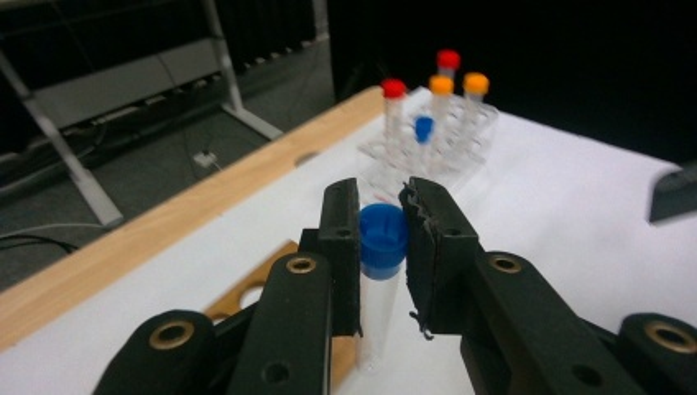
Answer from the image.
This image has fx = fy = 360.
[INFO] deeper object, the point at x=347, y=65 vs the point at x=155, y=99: point at x=155, y=99
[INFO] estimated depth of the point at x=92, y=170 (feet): 5
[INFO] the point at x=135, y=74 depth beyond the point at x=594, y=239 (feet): 4
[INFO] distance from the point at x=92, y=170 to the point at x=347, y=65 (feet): 4
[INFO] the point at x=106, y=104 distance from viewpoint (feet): 5
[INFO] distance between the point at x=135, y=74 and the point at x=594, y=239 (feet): 6
